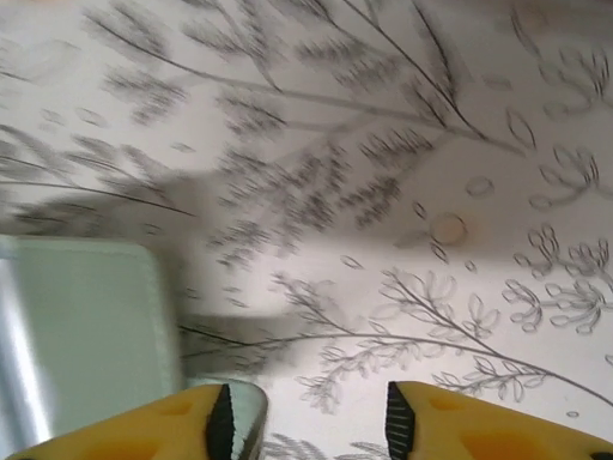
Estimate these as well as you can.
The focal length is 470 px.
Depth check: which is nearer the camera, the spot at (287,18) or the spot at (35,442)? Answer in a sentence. Checking the spot at (287,18) against the spot at (35,442), the one with less depth is the spot at (287,18).
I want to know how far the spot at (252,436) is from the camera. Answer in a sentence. Looking through the camera, the spot at (252,436) is about 131 mm away.
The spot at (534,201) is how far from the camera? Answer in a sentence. The spot at (534,201) lies at roughly 120 mm from the camera.
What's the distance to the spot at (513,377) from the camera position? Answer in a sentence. The camera is separated from the spot at (513,377) by 133 mm.
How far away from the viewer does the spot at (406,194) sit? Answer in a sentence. From the lens, the spot at (406,194) is about 125 mm away.
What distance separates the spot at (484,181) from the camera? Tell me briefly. The scene depth at the spot at (484,181) is 121 mm.
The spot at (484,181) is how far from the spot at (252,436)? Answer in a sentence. The vector from the spot at (252,436) to the spot at (484,181) has a length of 94 mm.
